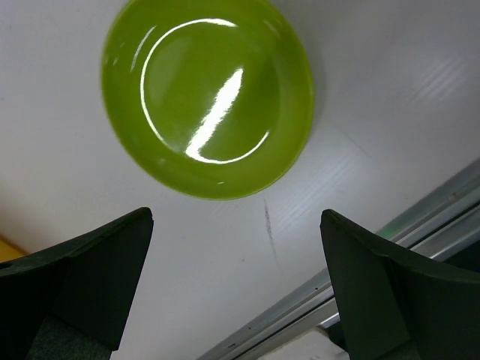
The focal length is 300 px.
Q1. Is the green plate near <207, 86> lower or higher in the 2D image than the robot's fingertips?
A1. Higher.

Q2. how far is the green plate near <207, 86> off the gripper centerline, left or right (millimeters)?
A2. 22 millimeters to the left.

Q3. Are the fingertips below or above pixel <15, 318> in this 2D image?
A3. Above.

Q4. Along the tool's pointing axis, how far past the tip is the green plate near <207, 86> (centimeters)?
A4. 9.9 centimeters.

